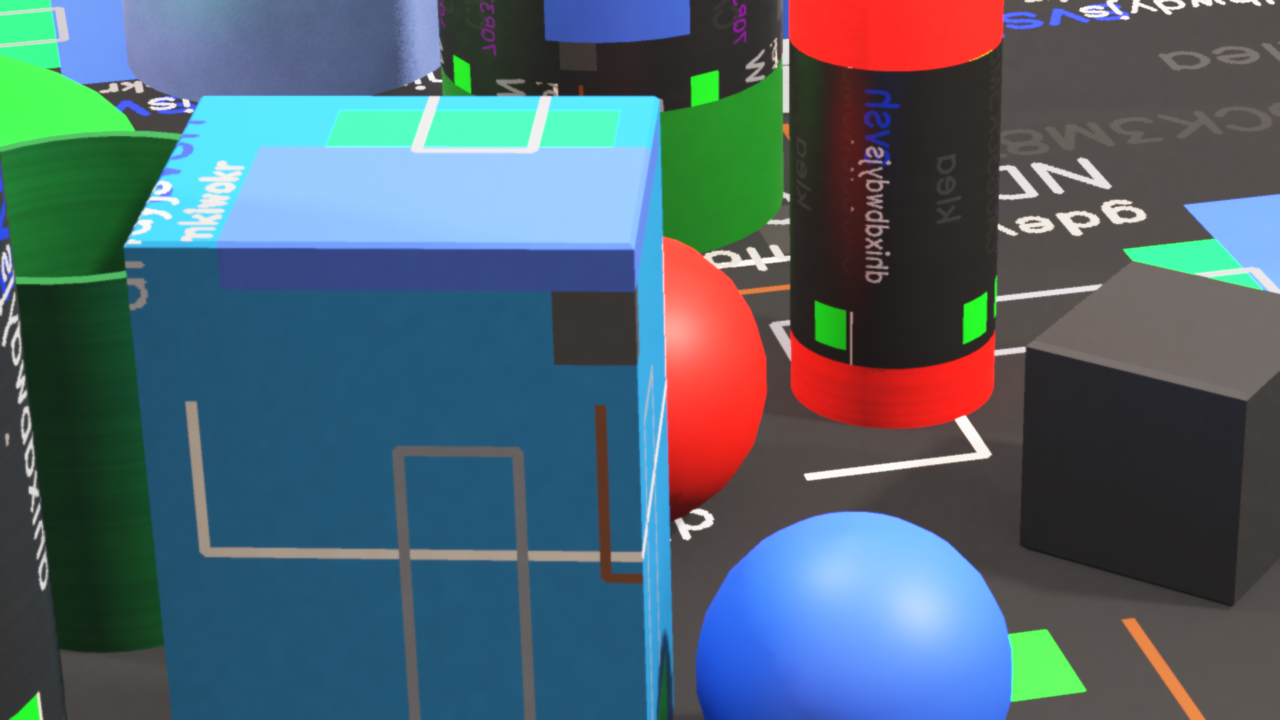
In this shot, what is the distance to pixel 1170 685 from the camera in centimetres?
63.0

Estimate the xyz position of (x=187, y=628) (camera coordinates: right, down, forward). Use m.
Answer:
(-0.076, 0.045, 0.548)

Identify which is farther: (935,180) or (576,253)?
(935,180)

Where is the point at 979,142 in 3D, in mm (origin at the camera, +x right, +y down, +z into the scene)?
(74, -47, 709)

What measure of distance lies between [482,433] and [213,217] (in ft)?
0.18

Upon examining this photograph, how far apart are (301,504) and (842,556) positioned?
9.6 centimetres

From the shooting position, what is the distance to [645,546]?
54.3 centimetres

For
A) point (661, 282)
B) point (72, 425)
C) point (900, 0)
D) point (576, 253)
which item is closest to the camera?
point (576, 253)

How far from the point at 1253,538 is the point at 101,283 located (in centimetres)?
23.5

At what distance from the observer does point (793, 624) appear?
1.836 ft

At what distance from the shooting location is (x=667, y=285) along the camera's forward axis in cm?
66.4

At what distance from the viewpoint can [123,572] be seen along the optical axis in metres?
0.64

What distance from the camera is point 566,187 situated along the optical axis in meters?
0.53

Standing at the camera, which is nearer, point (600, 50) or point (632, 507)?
point (632, 507)

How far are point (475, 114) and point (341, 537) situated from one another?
79 millimetres

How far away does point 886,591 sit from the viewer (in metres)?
0.56

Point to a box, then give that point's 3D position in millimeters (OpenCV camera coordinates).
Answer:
[408,408], at (-38, 8, 527)

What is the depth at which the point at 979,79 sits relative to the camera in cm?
70.2
